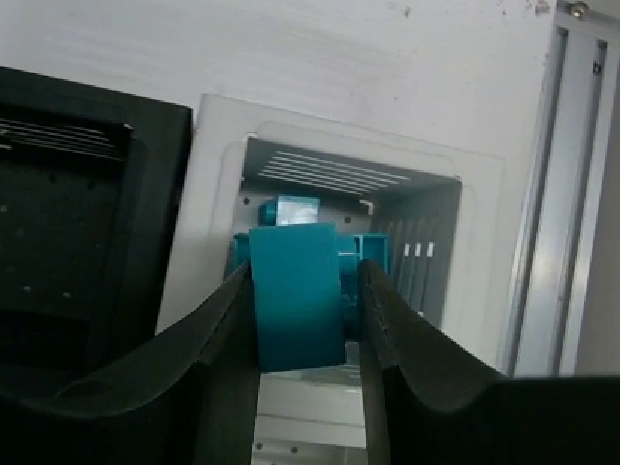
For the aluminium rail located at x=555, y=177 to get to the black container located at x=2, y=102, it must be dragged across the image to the left.
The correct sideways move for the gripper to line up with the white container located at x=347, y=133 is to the right.
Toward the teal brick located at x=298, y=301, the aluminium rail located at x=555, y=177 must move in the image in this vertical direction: down.
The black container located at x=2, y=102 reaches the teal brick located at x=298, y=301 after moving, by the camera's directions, 3.6 inches to the right, 2.0 inches down and 1.6 inches back.
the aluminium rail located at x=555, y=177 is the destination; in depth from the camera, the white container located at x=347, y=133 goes farther
